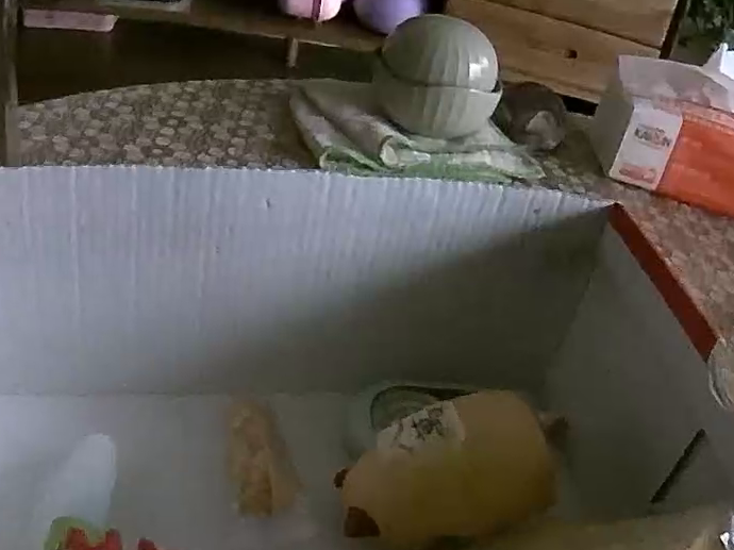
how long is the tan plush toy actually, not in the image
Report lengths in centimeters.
close to 7.4 cm
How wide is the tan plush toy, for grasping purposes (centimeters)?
Close to 4.6 cm.
